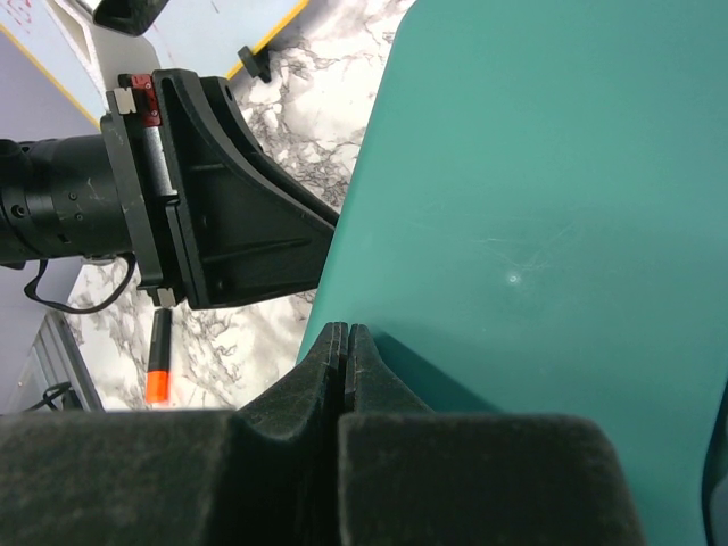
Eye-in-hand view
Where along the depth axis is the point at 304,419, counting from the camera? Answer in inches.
Approx. 2.8 inches.
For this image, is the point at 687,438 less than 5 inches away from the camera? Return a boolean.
True
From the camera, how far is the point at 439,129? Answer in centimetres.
Approx. 15.1 centimetres.
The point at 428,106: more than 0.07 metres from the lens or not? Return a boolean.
True
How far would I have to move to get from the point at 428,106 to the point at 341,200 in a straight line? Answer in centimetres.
Approx. 23.7 centimetres.
